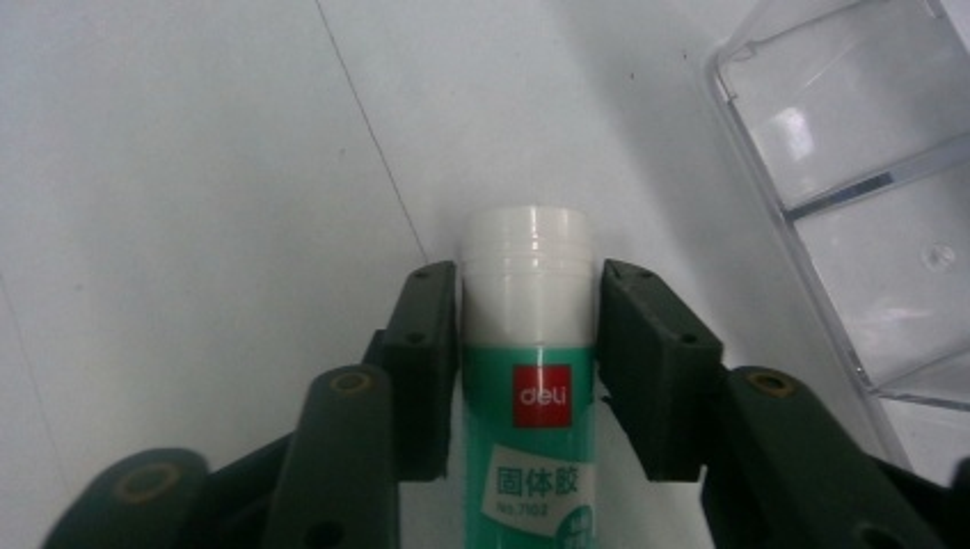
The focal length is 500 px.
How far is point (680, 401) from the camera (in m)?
0.069
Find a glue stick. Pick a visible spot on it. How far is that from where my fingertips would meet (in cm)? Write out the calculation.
Where the fingertips would meet: pixel (523, 312), depth ≈ 11.2 cm
Glue stick: pixel (527, 378), depth ≈ 7.5 cm
Ahead = object depth - fingertip depth = 7.5 - 11.2 = -3.7 cm
Right of the fingertips ≈ -0.2 cm
Down from the fingertips ≈ 0.7 cm
Total distance = √(ahead² + right² + down²) = √((-3.7)² + (-0.2)² + 0.7²) = 3.8 cm
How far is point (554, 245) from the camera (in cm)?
7.9
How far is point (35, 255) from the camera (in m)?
0.113
